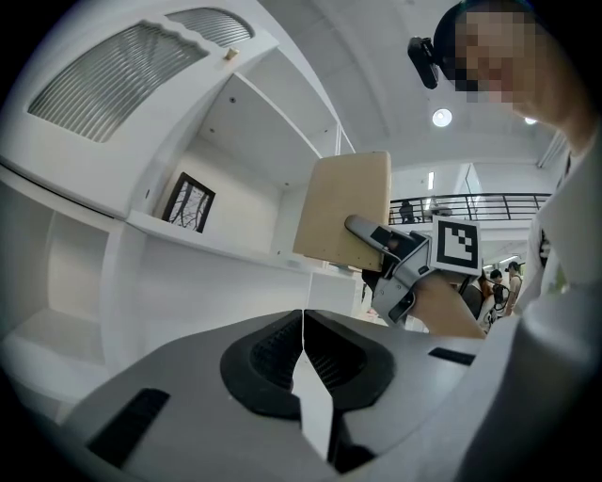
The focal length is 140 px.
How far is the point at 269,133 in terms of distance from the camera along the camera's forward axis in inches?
12.49

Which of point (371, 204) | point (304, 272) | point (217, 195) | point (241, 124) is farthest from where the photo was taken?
point (304, 272)

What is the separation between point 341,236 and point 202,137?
492 millimetres

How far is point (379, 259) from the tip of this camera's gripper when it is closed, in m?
0.14

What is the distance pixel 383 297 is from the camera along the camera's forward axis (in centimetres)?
16.1

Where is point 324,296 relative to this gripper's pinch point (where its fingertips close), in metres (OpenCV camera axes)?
(0.101, 0.224, 0.557)

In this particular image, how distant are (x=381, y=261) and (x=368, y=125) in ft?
15.69

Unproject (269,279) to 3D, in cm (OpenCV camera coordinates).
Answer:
(-12.4, 15.0, 52.5)

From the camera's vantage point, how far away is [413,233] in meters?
0.15

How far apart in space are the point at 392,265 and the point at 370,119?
4.71 meters

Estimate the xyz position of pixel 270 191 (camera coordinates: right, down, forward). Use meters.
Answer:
(-0.125, -0.192, 0.540)

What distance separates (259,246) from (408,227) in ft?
13.48

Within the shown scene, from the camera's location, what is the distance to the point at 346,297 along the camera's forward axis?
60.1cm

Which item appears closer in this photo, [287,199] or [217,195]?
[217,195]

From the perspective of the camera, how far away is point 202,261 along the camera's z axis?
1.144 ft

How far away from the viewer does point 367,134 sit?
11.301 feet

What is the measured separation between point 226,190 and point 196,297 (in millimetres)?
329

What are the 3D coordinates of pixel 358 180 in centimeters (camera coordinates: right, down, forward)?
(10.4, -10.9, 23.9)

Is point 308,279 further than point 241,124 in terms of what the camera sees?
Yes

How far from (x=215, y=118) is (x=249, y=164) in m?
0.19

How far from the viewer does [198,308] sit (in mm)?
324

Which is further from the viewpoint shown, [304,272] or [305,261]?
[304,272]

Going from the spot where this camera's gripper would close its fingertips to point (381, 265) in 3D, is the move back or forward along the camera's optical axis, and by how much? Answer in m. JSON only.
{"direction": "forward", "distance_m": 0.086}

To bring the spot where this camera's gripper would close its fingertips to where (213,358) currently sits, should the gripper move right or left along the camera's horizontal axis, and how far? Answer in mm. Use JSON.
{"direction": "left", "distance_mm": 46}

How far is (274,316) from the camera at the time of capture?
3.65 inches

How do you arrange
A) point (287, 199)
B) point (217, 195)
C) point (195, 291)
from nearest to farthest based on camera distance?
point (195, 291) < point (217, 195) < point (287, 199)

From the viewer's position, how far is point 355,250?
0.710 ft
